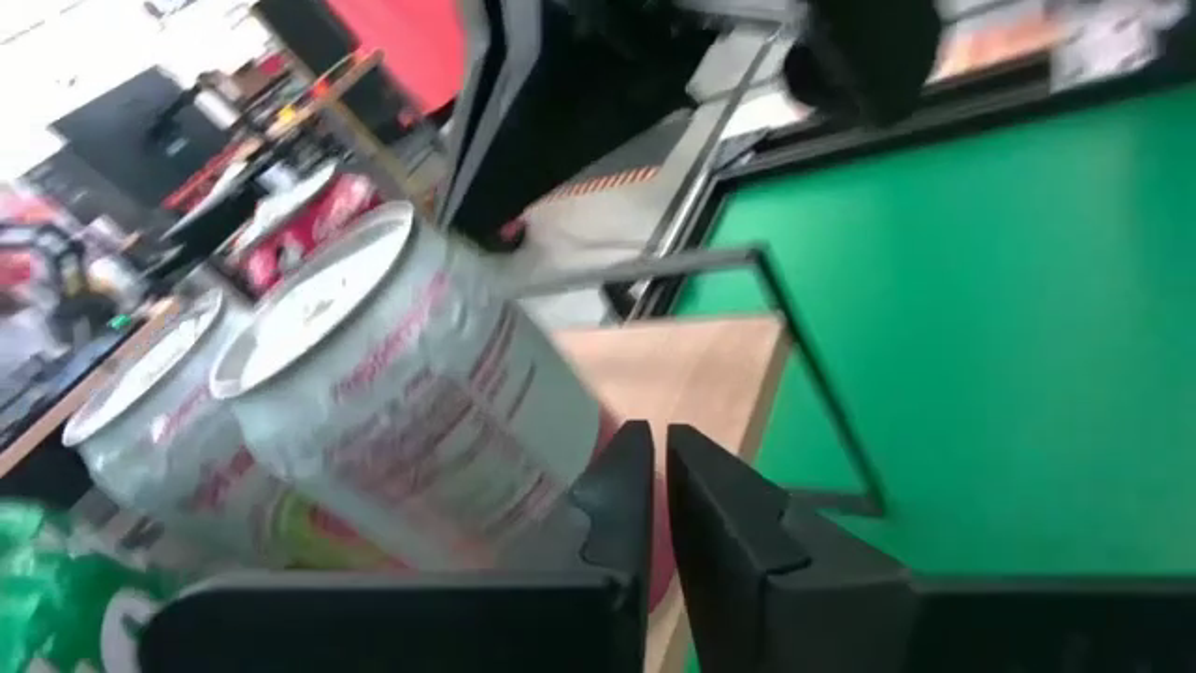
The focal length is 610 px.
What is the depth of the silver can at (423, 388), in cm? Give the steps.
Real span ≈ 5.4 cm
Edge pixels: (309, 494), (515, 304)
Span in the image = √((515 − 309)² + (494 − 304)²) = 280 px
Distance from the camera = focal length × real span / span in the image = 610 × 5.4 / 280 = 11.8 cm
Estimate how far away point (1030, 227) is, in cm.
38.1
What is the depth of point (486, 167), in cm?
16.8
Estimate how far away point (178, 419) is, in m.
0.16
